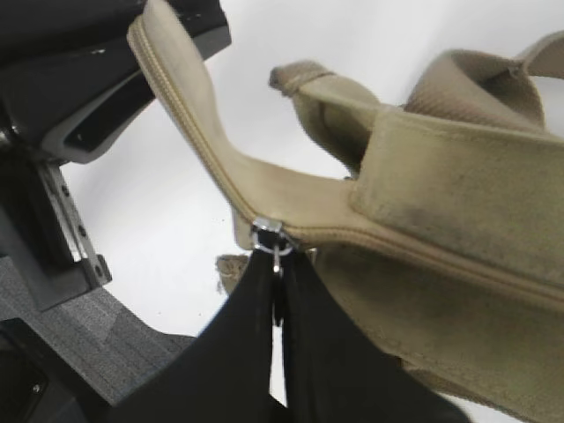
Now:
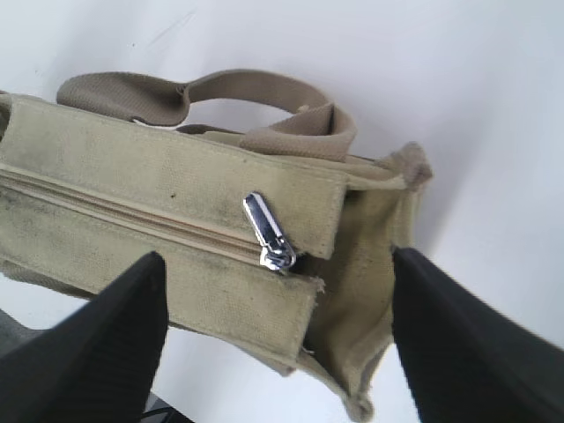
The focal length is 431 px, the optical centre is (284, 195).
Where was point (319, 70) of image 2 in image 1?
out of view
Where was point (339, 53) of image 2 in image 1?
out of view
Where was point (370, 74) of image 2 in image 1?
out of view
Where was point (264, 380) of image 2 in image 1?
out of view
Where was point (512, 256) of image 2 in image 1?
out of view
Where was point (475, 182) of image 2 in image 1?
out of view
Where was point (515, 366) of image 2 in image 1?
on the gripper
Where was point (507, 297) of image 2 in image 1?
out of view
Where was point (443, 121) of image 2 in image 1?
out of view
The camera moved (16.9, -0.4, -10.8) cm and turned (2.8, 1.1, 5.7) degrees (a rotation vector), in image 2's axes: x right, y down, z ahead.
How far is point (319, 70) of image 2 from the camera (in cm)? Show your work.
In image 1: out of view, so can't triangulate
Estimated depth: about 36.9 cm
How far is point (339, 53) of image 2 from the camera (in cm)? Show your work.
In image 1: out of view, so can't triangulate
Estimated depth: about 36.2 cm
